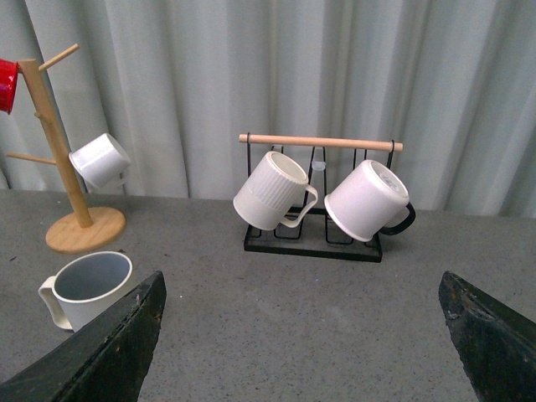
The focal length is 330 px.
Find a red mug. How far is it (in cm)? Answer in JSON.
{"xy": [8, 67], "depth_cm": 42.8}
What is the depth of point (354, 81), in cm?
60.4
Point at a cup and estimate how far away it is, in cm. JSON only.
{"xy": [278, 182], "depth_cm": 46.8}
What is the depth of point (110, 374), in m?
0.071
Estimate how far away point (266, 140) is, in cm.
52.0
